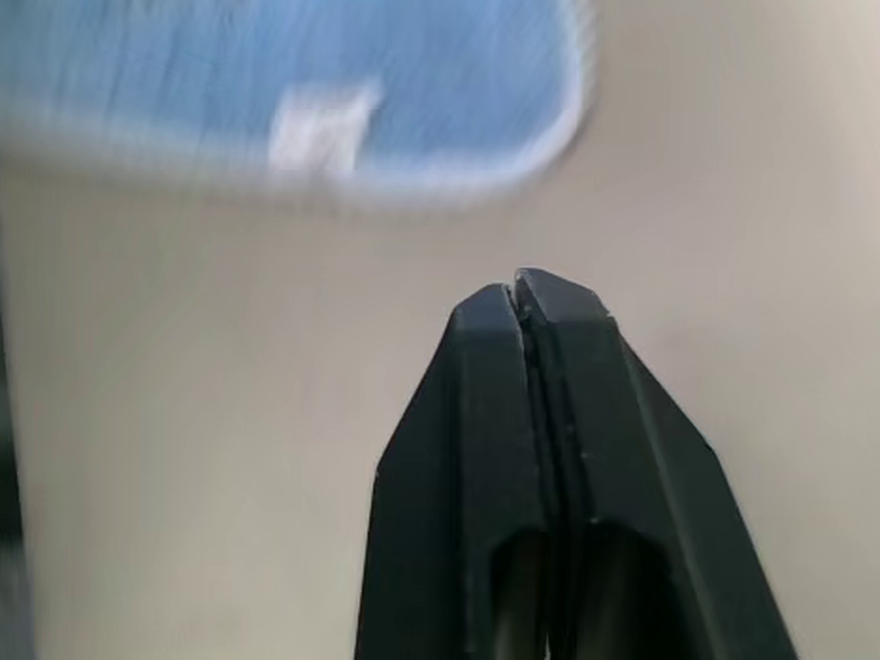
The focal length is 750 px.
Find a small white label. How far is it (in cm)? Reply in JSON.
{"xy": [319, 127], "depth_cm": 20.3}
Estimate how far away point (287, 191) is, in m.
0.200
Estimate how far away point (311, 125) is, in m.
0.204
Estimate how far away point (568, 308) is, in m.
0.078
